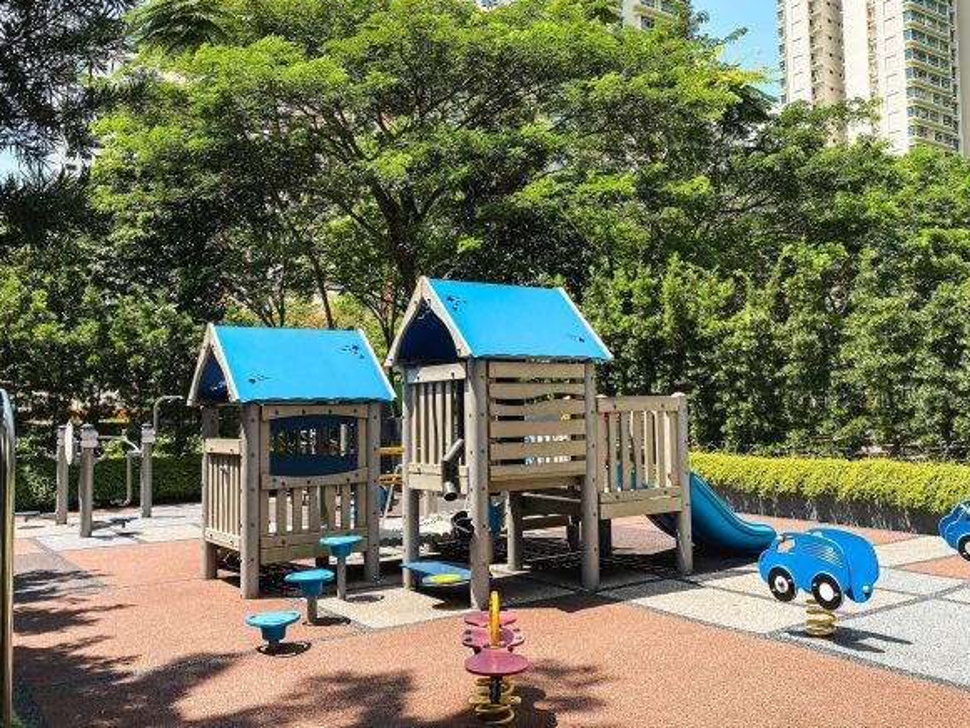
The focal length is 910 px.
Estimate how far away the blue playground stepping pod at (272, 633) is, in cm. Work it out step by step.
Edge pixels: (245, 619), (299, 619)
True span: about 37.4 cm
Span in the image = 299 - 245 = 54 px
Distance from the camera = focal length * true span / span in the image = 910 * 37.4 / 54 = 630.3 cm
